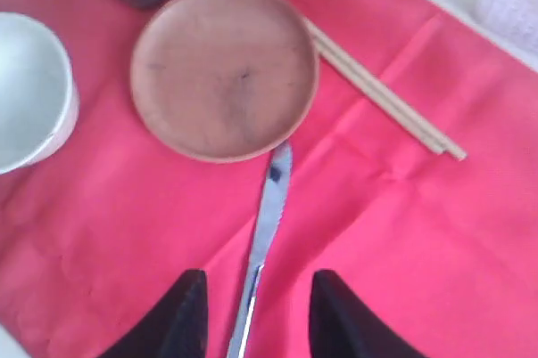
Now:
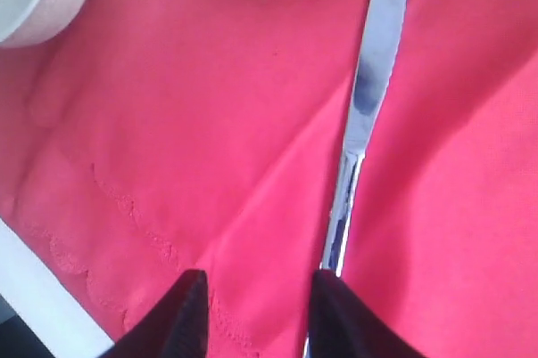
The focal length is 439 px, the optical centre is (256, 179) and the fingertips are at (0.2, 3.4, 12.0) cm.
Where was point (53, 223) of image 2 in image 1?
[21, 301]
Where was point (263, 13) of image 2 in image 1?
[199, 171]
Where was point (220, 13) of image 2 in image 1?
[170, 165]
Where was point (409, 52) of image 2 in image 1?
[291, 206]
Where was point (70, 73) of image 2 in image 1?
[46, 189]
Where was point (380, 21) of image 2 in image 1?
[274, 186]
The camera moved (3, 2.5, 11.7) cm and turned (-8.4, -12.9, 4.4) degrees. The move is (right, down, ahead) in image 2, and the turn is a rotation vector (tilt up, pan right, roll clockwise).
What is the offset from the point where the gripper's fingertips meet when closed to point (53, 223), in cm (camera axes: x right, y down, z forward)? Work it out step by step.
Match in image 1: (21, 301)
Lens distortion: small
With the camera's turn undone = (21, 301) rotated by (8.4, 12.9, -4.4) degrees = (147, 239)
Parallax in x = 147 - 53 = 94 px
Pixels from centre = 147 - 256 = -109 px
Depth = (focal length · move right - pixels from centre · move ahead) / parallax = (439 · 3 - (-109) · 11.7) / 94 = (1317 - (-1275.3)) / 94 = 2592.3 / 94 = 27.6 cm
Right of the camera = (x - centre x) · depth / focal length = (53 - 256) · 27.6 / 439 = -12.8 cm
Down from the camera = (y - centre y) · depth / focal length = (223 - 179) · 27.6 / 439 = 2.8 cm
Offset = (right, down, depth) - fingertips = (-12.8, 2.8, 27.6) - (0.2, 3.4, 12.0) = (-13.0, -0.6, 15.6) cm
Is that point where the fingertips would close? no
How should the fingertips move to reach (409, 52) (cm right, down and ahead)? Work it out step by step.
Match in image 1: (291, 206)
Lens distortion: small
With the camera's turn undone = (291, 206) rotated by (8.4, 12.9, -4.4) degrees = (394, 134)
Parallax in y = 134 - 52 = 82 px
Pixels from centre = 134 - 179 = -45 px
Depth = (focal length · move down - pixels from centre · move ahead) / parallax = (439 · 2.5 - (-45) · 11.7) / 82 = (1097.5 - (-526.5)) / 82 = 1624 / 82 = 19.8 cm
Right of the camera = (x - centre x) · depth / focal length = (409 - 256) · 19.8 / 439 = 6.9 cm
Down from the camera = (y - centre y) · depth / focal length = (52 - 179) · 19.8 / 439 = -5.7 cm
Offset = (right, down, depth) - fingertips = (6.9, -5.7, 19.8) - (0.2, 3.4, 12.0) = (6.7, -9.1, 7.8) cm
Is that point where the fingertips would close? no
